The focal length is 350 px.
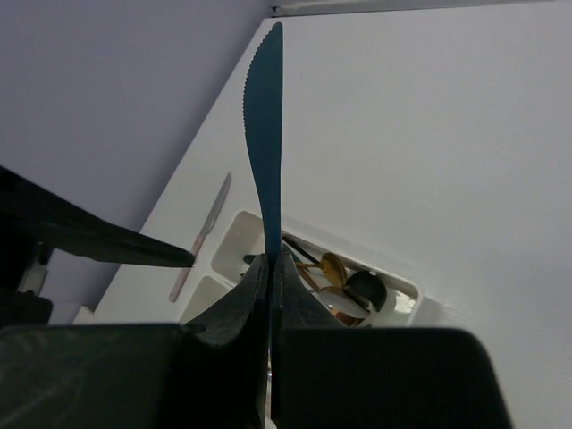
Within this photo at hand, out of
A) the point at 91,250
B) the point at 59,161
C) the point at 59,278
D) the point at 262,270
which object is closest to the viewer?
the point at 262,270

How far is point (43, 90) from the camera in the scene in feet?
1.74

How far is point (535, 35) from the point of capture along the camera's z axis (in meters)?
0.43

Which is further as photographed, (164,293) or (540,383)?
(164,293)

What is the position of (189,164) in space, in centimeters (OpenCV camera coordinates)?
(-19.2, -10.3, 68.5)

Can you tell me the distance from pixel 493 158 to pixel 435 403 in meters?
0.44

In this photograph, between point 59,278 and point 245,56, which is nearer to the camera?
point 59,278

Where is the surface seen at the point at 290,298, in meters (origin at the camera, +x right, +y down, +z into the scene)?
(0.001, 0.022, 0.095)

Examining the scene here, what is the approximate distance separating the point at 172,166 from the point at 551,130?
2.071 feet

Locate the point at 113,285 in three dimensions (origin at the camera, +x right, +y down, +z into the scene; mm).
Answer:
(-327, 129, 658)

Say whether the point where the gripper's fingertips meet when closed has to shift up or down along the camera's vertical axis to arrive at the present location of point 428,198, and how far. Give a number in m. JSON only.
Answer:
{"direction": "up", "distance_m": 0.041}

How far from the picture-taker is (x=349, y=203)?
1.552 feet

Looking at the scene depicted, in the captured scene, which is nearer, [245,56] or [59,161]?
[59,161]

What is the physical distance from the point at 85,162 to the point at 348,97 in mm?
454

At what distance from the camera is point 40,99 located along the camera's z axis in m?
0.53

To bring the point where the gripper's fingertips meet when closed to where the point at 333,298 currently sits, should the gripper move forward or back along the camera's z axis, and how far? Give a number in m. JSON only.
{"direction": "forward", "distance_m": 0.219}

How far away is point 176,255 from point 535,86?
453 millimetres

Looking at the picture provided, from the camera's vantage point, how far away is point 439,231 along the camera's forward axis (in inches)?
15.71

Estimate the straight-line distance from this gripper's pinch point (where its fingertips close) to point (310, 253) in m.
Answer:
0.30

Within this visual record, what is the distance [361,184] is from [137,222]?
46.5 centimetres

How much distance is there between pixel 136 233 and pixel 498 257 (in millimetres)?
349

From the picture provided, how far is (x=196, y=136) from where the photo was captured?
0.71 m

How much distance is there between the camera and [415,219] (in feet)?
1.38

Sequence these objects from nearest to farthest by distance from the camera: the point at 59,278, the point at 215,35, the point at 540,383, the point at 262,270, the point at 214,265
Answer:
the point at 262,270, the point at 540,383, the point at 214,265, the point at 59,278, the point at 215,35

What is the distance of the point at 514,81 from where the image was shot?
1.391ft

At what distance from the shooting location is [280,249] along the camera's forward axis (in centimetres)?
14.5

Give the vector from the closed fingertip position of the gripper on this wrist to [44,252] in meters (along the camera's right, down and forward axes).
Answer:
(-0.125, 0.000, 0.038)
